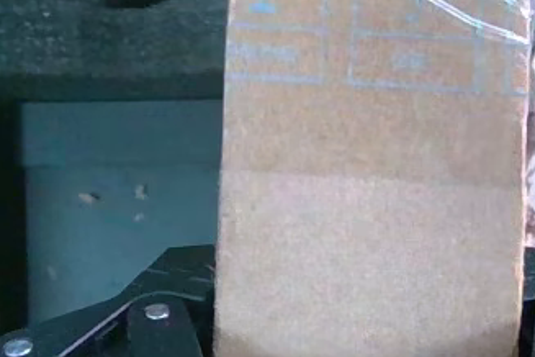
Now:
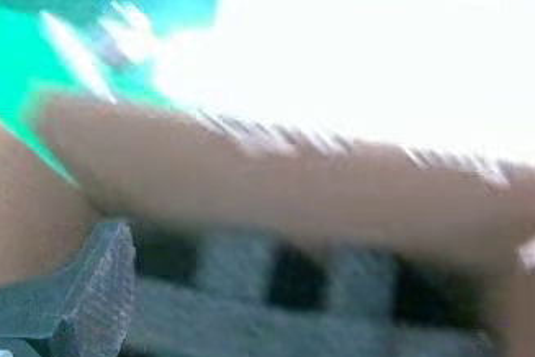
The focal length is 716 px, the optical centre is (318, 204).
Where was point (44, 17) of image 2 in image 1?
out of view
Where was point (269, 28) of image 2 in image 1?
out of view
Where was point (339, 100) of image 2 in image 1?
out of view
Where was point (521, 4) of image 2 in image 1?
out of view
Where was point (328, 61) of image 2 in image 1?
out of view
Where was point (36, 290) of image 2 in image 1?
on the gripper
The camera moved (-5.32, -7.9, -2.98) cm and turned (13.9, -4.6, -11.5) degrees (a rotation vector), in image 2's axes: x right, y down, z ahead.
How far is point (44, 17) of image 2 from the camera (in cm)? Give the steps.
Same point in image 1: out of view, so can't triangulate
Estimated depth ≈ 51.7 cm
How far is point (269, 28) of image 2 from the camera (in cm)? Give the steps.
Same point in image 1: out of view, so can't triangulate
Estimated depth ≈ 52.4 cm
